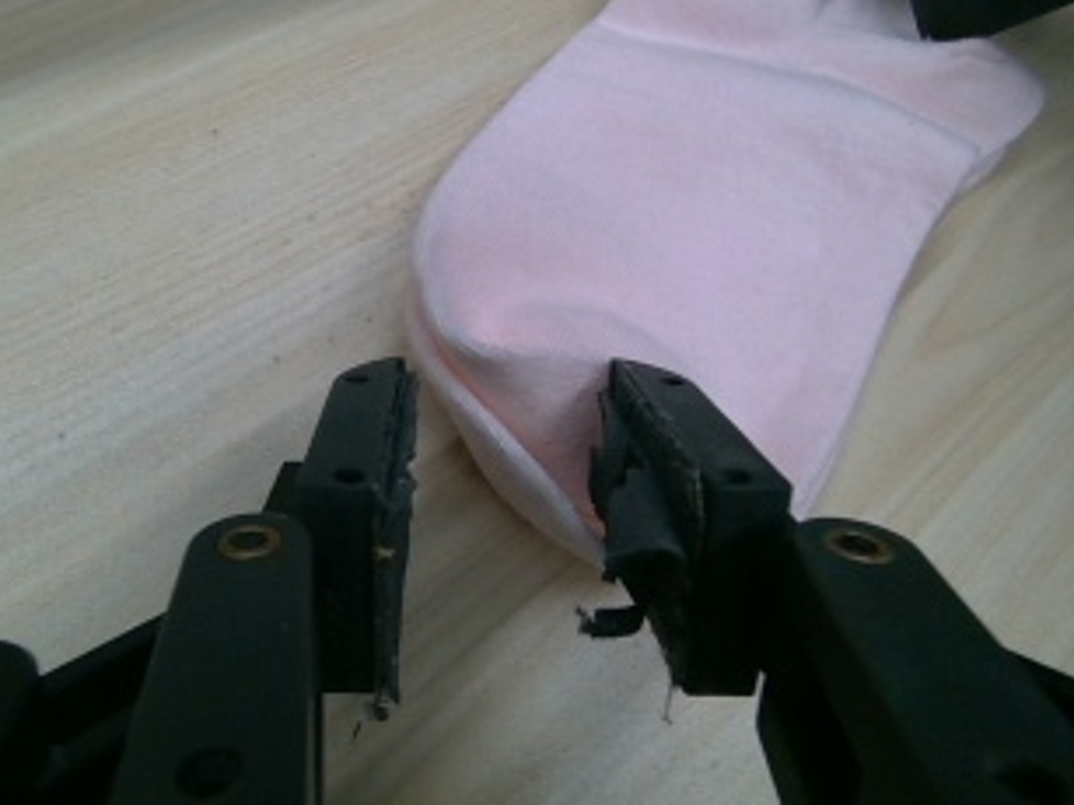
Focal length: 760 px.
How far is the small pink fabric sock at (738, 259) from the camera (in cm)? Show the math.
Actual size ≈ 8.3 cm
Opposite edges: (496, 120), (875, 338)
Apparent size = √((875 - 496)² + (338 - 120)²) = 437 px
Distance from the camera = focal length · actual size / apparent size = 760 · 8.3 / 437 = 14.4 cm
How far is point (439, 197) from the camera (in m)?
0.133
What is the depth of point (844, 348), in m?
0.137
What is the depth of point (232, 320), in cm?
12.6
